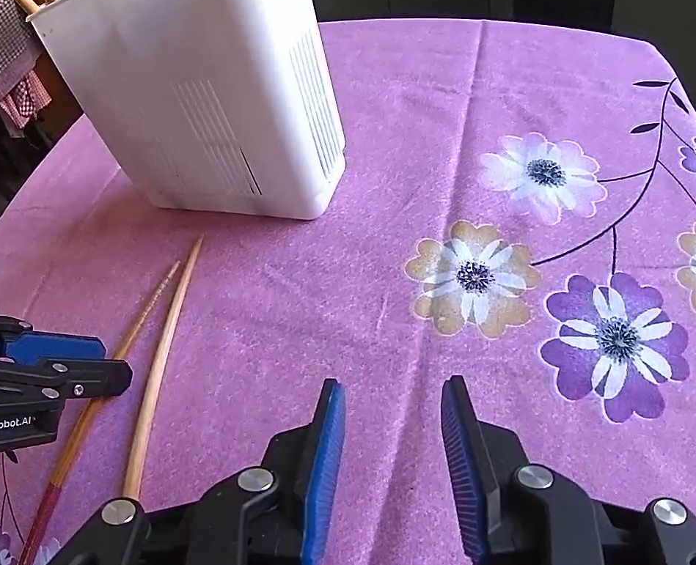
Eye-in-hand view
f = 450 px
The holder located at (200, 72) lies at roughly 17.1 cm from the camera.
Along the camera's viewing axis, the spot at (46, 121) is 121.4 cm out.
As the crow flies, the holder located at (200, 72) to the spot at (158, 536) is 17.1 cm.
